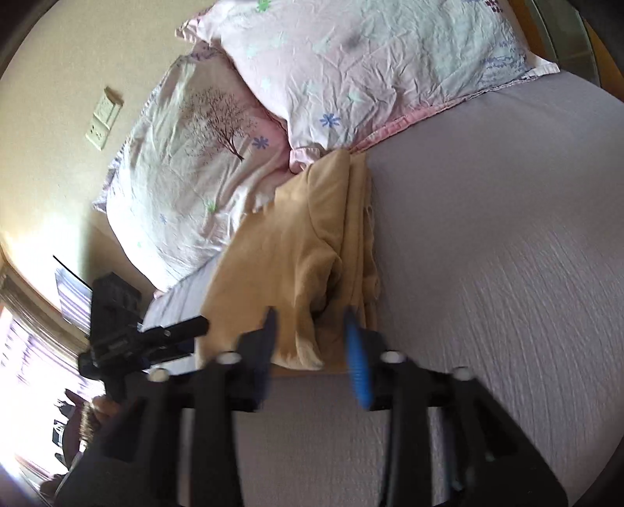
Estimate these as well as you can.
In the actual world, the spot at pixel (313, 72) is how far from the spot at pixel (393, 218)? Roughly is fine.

8 inches

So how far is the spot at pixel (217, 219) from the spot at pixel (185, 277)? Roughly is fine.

8 inches

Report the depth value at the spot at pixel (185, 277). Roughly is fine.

20 inches

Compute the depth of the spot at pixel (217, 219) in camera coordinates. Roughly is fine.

16 inches

